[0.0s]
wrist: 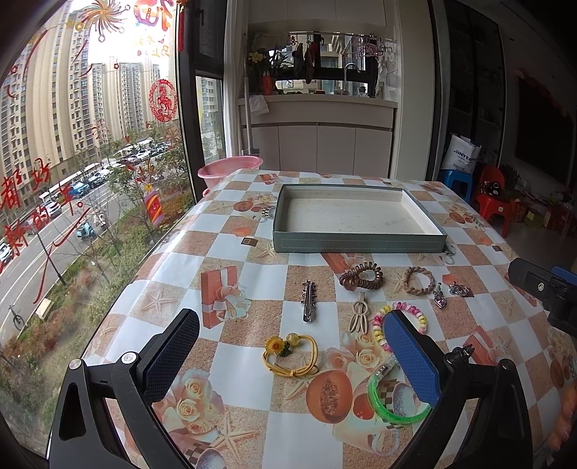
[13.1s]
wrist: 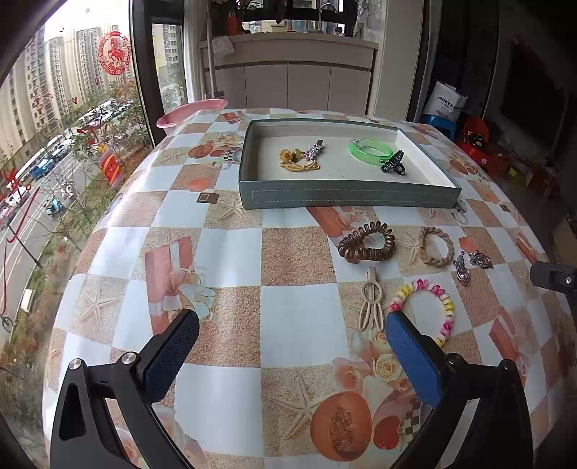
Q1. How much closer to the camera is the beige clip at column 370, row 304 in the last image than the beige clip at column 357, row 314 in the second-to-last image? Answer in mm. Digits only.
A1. 70

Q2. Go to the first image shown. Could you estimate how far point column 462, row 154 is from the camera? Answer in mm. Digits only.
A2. 1252

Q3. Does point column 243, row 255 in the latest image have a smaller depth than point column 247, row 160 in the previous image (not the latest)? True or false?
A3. True

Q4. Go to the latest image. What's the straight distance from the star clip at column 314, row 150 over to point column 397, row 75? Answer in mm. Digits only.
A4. 1385

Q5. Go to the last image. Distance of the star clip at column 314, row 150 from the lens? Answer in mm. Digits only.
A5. 308

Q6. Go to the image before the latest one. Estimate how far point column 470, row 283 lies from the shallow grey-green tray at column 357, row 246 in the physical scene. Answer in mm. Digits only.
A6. 199

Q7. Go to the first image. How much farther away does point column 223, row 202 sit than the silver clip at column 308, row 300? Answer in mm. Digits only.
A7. 220

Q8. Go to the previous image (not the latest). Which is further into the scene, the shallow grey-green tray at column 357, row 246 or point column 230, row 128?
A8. point column 230, row 128

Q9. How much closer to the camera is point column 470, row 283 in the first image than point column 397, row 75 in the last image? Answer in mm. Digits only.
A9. 752

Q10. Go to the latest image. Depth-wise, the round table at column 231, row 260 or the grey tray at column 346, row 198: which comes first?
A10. round table

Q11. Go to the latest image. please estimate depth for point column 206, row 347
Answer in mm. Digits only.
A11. 143

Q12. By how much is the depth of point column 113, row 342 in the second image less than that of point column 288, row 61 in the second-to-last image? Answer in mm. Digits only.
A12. 1350

